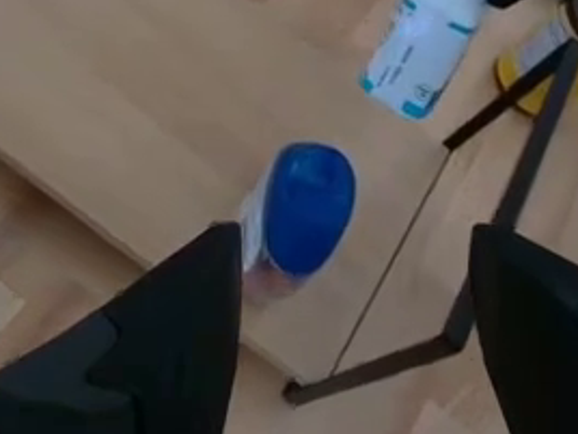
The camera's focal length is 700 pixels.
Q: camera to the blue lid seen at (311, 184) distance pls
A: 33 centimeters.
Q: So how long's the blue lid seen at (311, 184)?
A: 6 centimeters.
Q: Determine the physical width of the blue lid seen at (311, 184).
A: 4 centimeters.
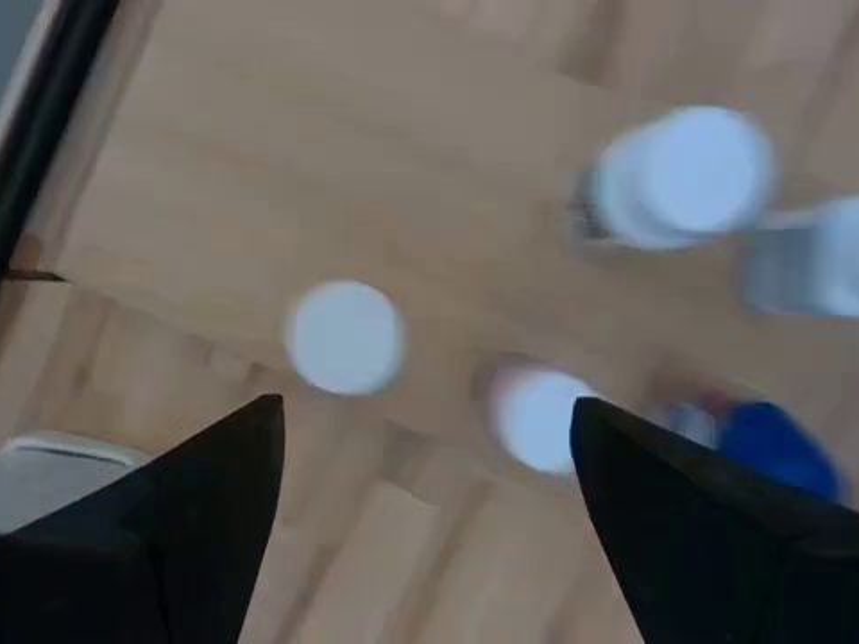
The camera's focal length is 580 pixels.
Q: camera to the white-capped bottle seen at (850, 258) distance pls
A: 22 centimeters.
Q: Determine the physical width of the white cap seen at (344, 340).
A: 5 centimeters.
